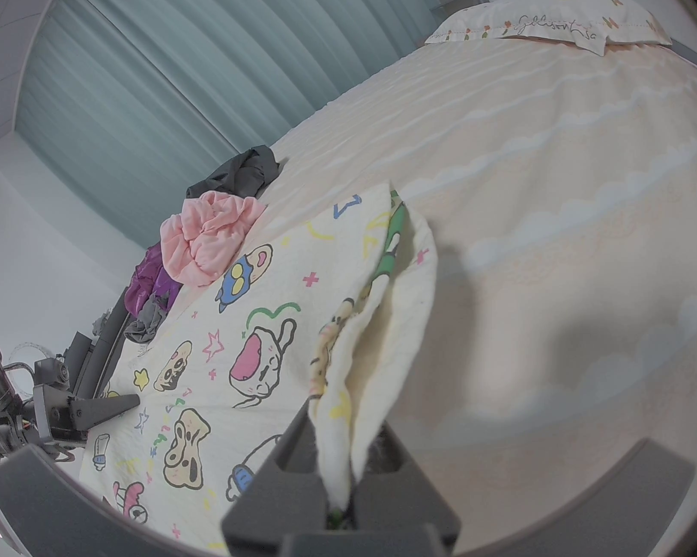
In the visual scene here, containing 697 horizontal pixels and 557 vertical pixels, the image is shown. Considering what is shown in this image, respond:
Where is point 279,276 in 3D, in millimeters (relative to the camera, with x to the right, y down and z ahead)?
(-35, -1, 110)

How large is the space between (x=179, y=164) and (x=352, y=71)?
1343mm

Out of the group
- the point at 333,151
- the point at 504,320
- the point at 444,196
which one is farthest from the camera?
the point at 333,151

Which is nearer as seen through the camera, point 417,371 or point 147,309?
point 417,371

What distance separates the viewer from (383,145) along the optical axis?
0.792ft

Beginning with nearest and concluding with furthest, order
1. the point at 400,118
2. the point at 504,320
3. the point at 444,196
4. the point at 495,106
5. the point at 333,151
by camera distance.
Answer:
the point at 504,320 < the point at 444,196 < the point at 495,106 < the point at 400,118 < the point at 333,151

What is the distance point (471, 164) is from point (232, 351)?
204 millimetres

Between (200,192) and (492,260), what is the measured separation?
49.3 cm

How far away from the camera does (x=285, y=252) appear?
4.49 inches

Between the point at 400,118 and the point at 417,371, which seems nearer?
the point at 417,371

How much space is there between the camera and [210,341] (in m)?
0.128

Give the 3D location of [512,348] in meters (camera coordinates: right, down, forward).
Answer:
(0.066, 0.028, 0.077)

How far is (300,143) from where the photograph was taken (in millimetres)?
565

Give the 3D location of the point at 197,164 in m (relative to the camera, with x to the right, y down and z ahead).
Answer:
(-1.080, -0.820, 1.269)

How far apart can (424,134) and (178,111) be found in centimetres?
167.2

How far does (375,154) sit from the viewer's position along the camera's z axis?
0.236 meters

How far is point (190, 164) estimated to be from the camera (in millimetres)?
1254

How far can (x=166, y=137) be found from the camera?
106.7cm

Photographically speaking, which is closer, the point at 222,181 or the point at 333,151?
the point at 333,151

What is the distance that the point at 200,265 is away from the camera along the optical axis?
10.78 inches

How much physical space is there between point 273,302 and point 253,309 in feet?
0.053

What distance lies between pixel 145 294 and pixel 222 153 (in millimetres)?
1290

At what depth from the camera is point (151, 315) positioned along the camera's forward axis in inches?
15.15
